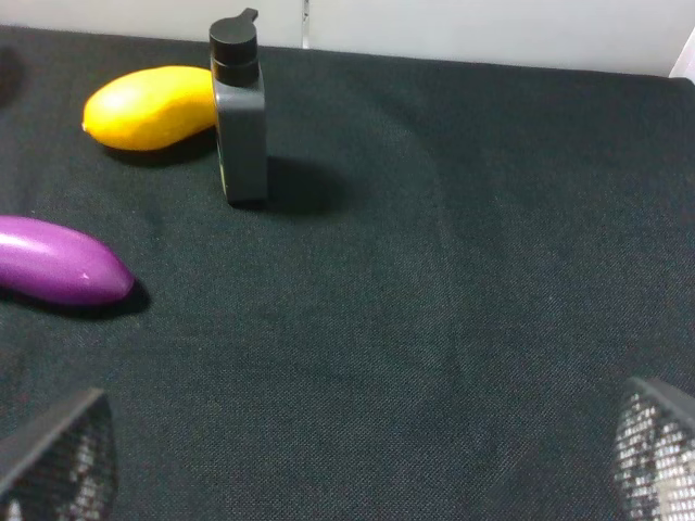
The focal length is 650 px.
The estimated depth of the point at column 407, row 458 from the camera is 39 cm.
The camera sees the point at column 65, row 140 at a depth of 55 cm.
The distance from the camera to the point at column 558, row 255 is 51 cm.
